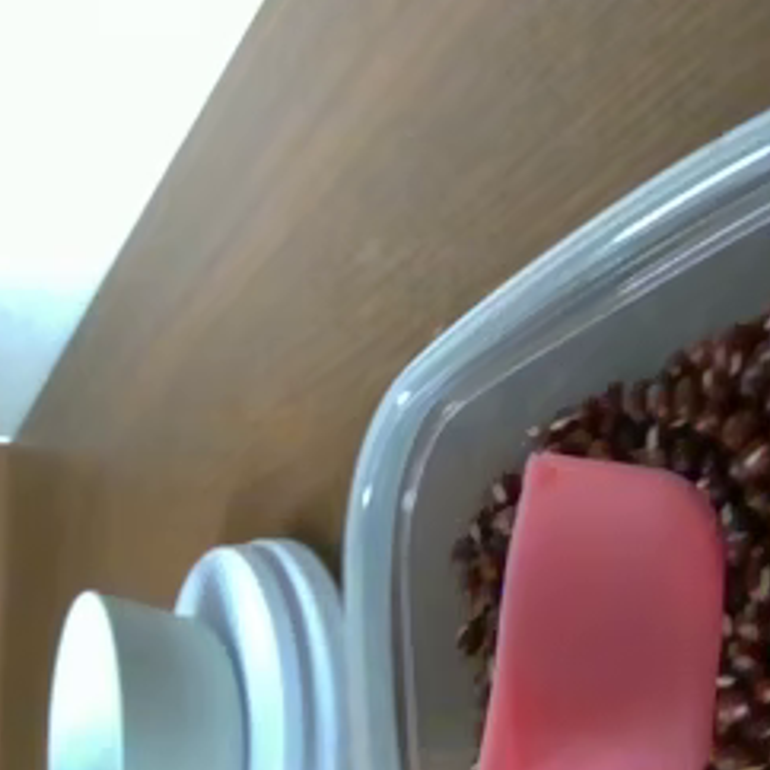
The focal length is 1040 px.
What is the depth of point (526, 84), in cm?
31.7
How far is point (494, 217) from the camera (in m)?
0.327
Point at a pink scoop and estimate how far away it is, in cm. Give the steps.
Pixel: (593, 755)
Endpoints: (501, 630), (718, 661)
Apparent size = sqrt((718 - 501)^2 + (661 - 630)^2) = 219 px
True size: about 2.4 cm
Distance from the camera = focal length * true size / apparent size = 1040 * 2.4 / 219 = 11.4 cm
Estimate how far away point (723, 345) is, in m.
0.170
